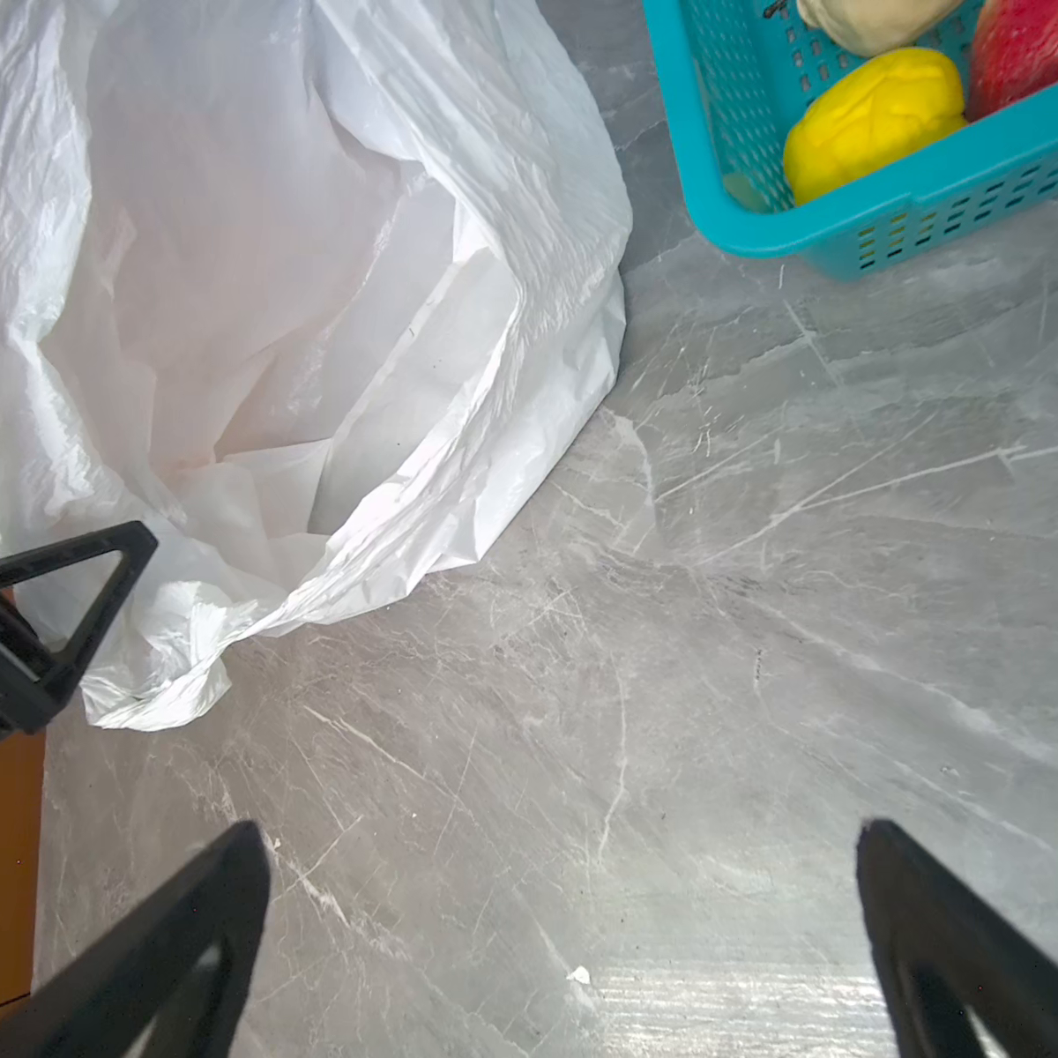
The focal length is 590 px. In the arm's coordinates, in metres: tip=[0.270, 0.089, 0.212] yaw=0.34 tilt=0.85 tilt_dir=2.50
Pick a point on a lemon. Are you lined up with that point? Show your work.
Lemon: pixel (873, 119)
Going straight down, the gripper lands at: (801, 718)
Gap right in the image ≈ 0.055 m
Gap up in the image ≈ 0.206 m
Image right, in the arm's axes = (cos(yaw), sin(yaw)) = (cos(0.34), sin(0.34)) = (0.943, 0.333)
Image up, in the arm's axes = (-sin(yaw), cos(yaw)) = (-0.333, 0.943)
Move = gap right × image right + gap up × image up = 0.055 × (0.943, 0.333) + 0.206 × (-0.333, 0.943) = (-0.017, 0.213) m
Target = tip + move = (0.270, 0.089) + (-0.017, 0.213) = (0.253, 0.302) m
Distance to move = √((-0.017)² + 0.213²) = 0.214 m
Lined up (within 0.02 m)? 0.214 ≥ 0.02, so no
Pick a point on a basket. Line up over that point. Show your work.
Basket: pixel (1017, 156)
Going straight down, the gripper lands at: (801, 718)
Gap right in the image ≈ 0.087 m
Gap up in the image ≈ 0.151 m
Image right, in the arm's axes = (cos(yaw), sin(yaw)) = (cos(0.34), sin(0.34)) = (0.943, 0.333)
Image up, in the arm's axes = (-sin(yaw), cos(yaw)) = (-0.333, 0.943)
Move = gap right × image right + gap up × image up = 0.087 × (0.943, 0.333) + 0.151 × (-0.333, 0.943) = (0.032, 0.171) m
Target = tip + move = (0.270, 0.089) + (0.032, 0.171) = (0.302, 0.260) m
Distance to move = √(0.032² + 0.171²) = 0.174 m
Lined up before the move (within 0.02 m)? 0.174 ≥ 0.02, so no
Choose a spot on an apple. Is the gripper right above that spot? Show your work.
Apple: pixel (1054, 47)
Going straight down, the gripper lands at: (801, 718)
Gap right in the image ≈ 0.111 m
Gap up in the image ≈ 0.217 m
Image right, in the arm's axes = (cos(yaw), sin(yaw)) = (cos(0.34), sin(0.34)) = (0.943, 0.333)
Image up, in the arm's axes = (-sin(yaw), cos(yaw)) = (-0.333, 0.943)
Move = gap right × image right + gap up × image up = 0.111 × (0.943, 0.333) + 0.217 × (-0.333, 0.943) = (0.032, 0.242) m
Target = tip + move = (0.270, 0.089) + (0.032, 0.242) = (0.302, 0.331) m
Distance to move = √(0.032² + 0.242²) = 0.244 m
Lined up (within 0.02 m)? 0.244 ≥ 0.02, so no
